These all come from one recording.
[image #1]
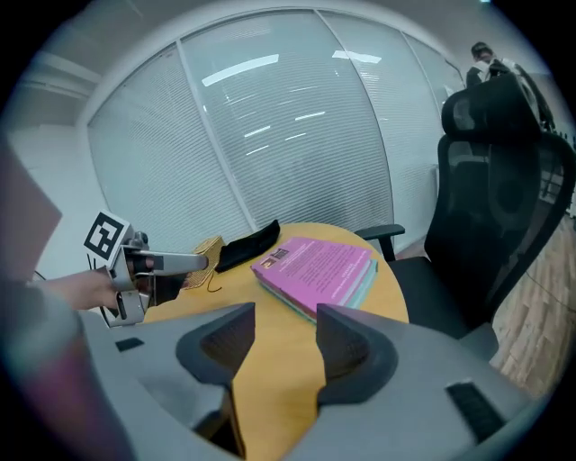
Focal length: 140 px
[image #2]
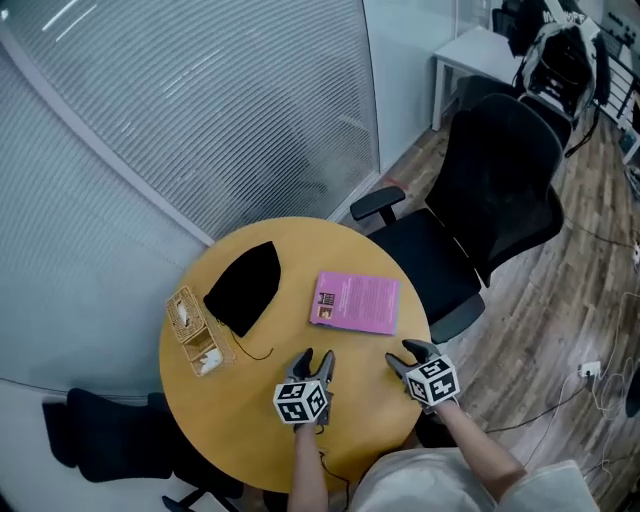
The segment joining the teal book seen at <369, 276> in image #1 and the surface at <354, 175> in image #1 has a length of 81.8 cm.
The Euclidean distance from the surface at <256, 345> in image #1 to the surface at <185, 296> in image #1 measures 39.9 cm.
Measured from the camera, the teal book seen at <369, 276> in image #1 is 23.0 cm away.
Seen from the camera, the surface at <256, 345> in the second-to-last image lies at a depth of 20.6 cm.
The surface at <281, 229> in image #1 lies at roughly 69.2 cm from the camera.
